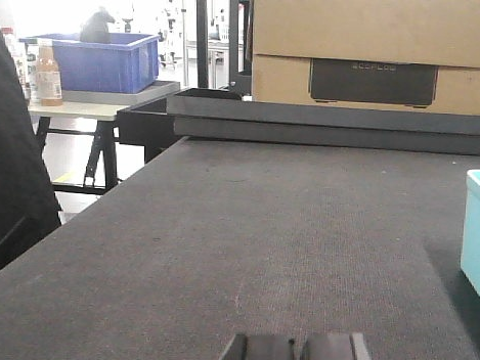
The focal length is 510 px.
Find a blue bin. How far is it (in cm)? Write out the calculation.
Position in the image: (123, 65)
Edges: (91, 43), (91, 90)
Span in the image = 90 - 43 = 47 px
Physical span: about 13.0 cm
Distance from the camera = focal length * physical span / span in the image = 510 * 13.0 / 47 = 141.1 cm
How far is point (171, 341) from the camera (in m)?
0.373
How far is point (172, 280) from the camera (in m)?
0.459
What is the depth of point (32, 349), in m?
0.356
